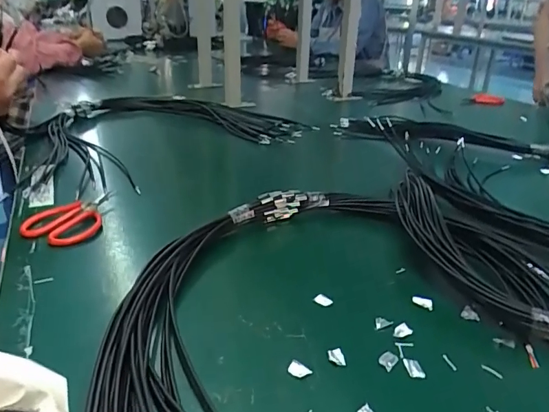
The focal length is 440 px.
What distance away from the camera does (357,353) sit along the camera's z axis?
0.34m

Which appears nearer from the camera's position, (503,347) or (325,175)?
(503,347)

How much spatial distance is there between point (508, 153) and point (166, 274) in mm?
675

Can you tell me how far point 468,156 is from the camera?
76.7cm

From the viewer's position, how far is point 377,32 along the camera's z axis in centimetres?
218.1

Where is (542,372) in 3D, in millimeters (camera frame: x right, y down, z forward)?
(204, 126, 338)

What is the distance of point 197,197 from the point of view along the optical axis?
3.957 feet

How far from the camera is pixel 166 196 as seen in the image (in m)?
1.26

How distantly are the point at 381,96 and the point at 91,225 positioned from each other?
0.96 m

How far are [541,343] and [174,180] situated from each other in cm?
98.3

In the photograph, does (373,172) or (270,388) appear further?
(373,172)

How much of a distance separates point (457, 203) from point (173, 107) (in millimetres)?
716

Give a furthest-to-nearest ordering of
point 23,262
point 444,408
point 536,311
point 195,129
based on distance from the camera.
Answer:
1. point 195,129
2. point 23,262
3. point 536,311
4. point 444,408

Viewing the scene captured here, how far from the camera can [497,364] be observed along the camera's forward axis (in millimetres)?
341

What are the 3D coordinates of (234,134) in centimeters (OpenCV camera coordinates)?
(-8.2, -15.0, 92.5)

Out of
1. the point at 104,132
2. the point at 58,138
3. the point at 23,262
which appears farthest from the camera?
the point at 104,132

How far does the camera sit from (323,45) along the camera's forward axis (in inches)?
88.16

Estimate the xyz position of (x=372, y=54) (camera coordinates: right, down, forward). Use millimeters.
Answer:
(504, -776, 2284)

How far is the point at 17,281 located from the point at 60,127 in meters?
0.52

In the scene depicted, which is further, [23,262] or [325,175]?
[325,175]

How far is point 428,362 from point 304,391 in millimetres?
102

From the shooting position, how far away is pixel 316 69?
5.799 ft

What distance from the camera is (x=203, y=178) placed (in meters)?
1.13
